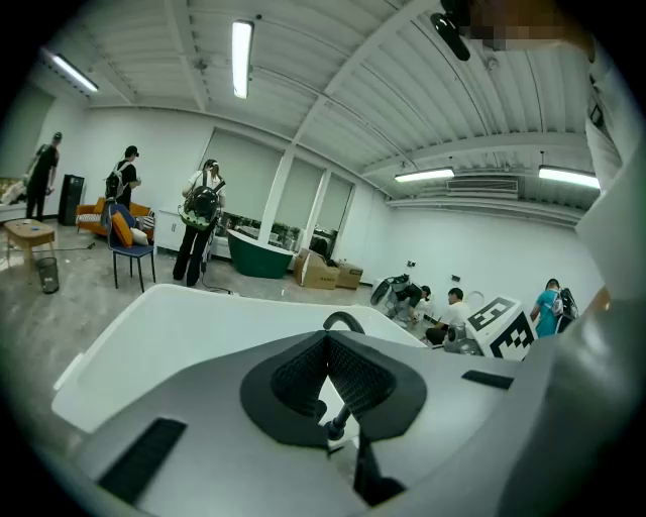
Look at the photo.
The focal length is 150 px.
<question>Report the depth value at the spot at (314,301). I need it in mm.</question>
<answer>Its depth is about 2310 millimetres.</answer>
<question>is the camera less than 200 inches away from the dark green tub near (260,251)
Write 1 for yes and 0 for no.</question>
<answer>1</answer>
